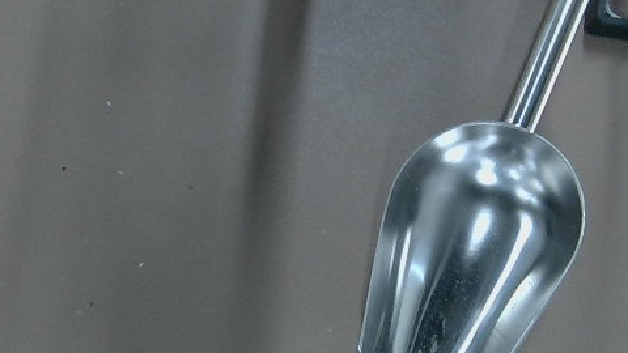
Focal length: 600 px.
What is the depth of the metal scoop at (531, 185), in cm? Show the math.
True size ≈ 8.4 cm
Edges: (434, 136), (585, 212)
Size in the image = sqrt((585 - 434)^2 + (212 - 136)^2) = 169 px
Distance from the camera = focal length * true size / size in the image = 600 * 8.4 / 169 = 29.8 cm
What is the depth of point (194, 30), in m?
0.343
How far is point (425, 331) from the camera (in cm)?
31.6
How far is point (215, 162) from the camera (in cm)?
33.9
